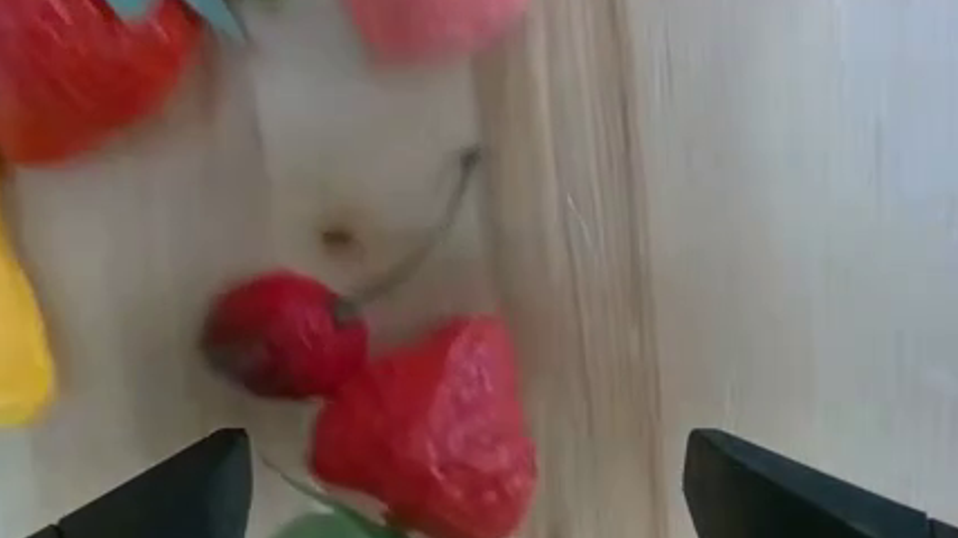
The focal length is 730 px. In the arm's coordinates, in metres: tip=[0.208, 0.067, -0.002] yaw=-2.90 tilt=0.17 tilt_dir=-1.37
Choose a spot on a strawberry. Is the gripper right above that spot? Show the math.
Strawberry: pixel (425, 433)
Spot straight below the gripper: (491, 460)
Error right in the image ≈ -0.010 m
Error up in the image ≈ 0.009 m
Image right, in the arm's axes = (cos(yaw), sin(yaw)) = (cos(-2.90), sin(-2.90)) = (-0.971, -0.239)
Image up, in the arm's axes = (-sin(yaw), cos(yaw)) = (0.239, -0.971)
Move = error right × image right + error up × image up = -0.010 × (-0.971, -0.239) + 0.009 × (0.239, -0.971) = (0.012, -0.006) m
New position = tip + move = (0.208, 0.067) + (0.012, -0.006) = (0.220, 0.061) m
Distance to move = √(0.012² + (-0.006)²) = 0.013 m
Lined up (within 0.02 m)? 0.013 < 0.02, so yes
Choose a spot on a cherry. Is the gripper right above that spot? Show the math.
Cherry: pixel (283, 332)
Spot straight below the gripper: (491, 460)
Error right in the image ≈ -0.029 m
Error up in the image ≈ 0.021 m
Image right, in the arm's axes = (cos(yaw), sin(yaw)) = (cos(-2.90), sin(-2.90)) = (-0.971, -0.239)
Image up, in the arm's axes = (-sin(yaw), cos(yaw)) = (0.239, -0.971)
Move = error right × image right + error up × image up = -0.029 × (-0.971, -0.239) + 0.021 × (0.239, -0.971) = (0.033, -0.013) m
New position = tip + move = (0.208, 0.067) + (0.033, -0.013) = (0.241, 0.054) m
Distance to move = √(0.033² + (-0.013)²) = 0.035 m
Lined up (within 0.02 m)? 0.035 ≥ 0.02, so no
